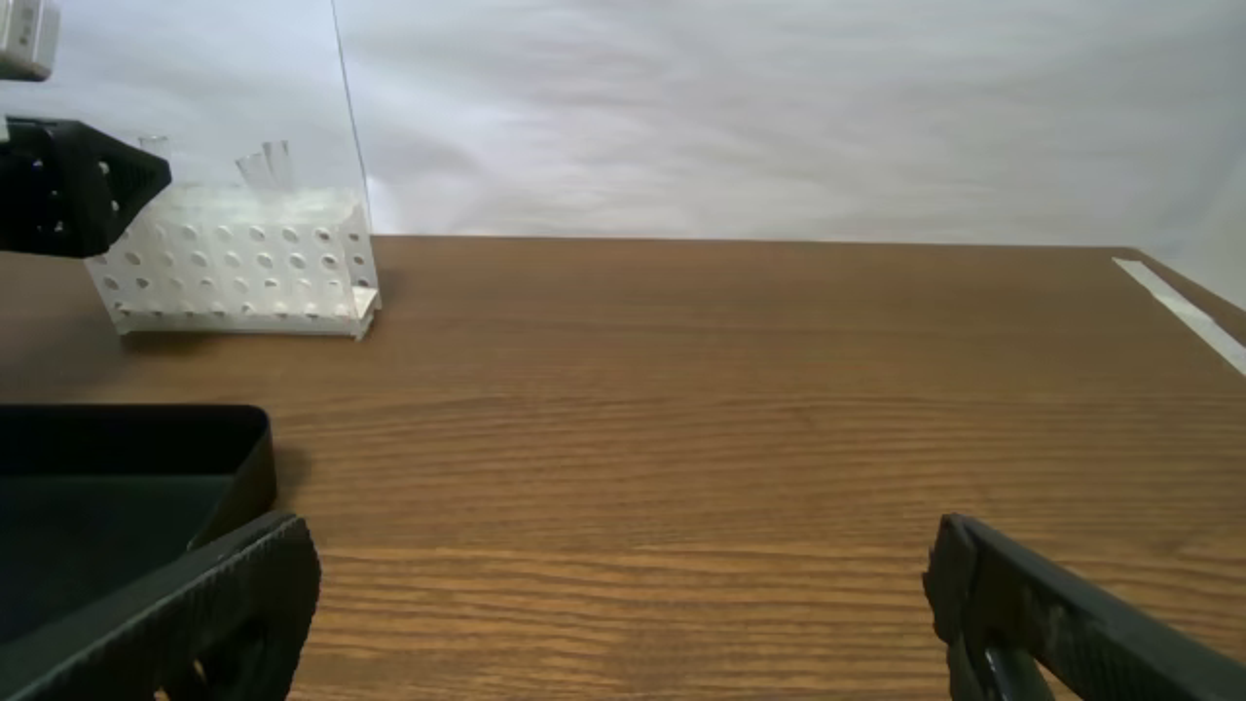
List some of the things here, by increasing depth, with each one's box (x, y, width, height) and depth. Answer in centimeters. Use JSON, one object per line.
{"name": "black plastic bin", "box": [0, 405, 276, 243], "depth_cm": 32.4}
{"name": "white perforated rack", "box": [86, 187, 296, 152], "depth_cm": 43.2}
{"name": "clear plastic tube", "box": [263, 140, 31, 51], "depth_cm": 57.3}
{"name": "clear plastic tube", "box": [236, 154, 40, 37], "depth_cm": 57.7}

